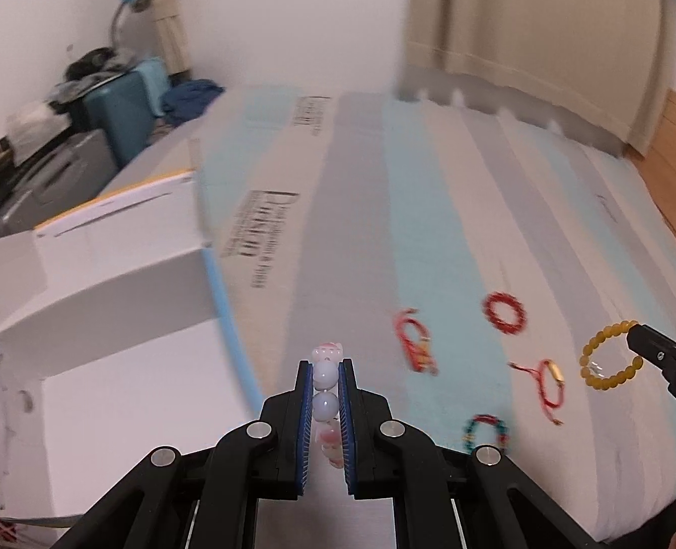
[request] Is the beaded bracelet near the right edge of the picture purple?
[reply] No, it is yellow.
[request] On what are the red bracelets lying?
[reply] The red bracelets are lying on the striped bed cover.
[request] Estimate depth: the point at pixel (558,373). Roughly is fine.
[reply] 35 centimetres
[request] what depth is the open white box at pixel (125,370) at
Roughly is fine.
[reply] 32 centimetres
[request] From this vantage point, how far off is point (144,125)? Roughly is fine.
[reply] 83 centimetres
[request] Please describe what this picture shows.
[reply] A black gripper holds a beaded bracelet above a bed with a striped cover, where several other bracelets lie beside an open box.
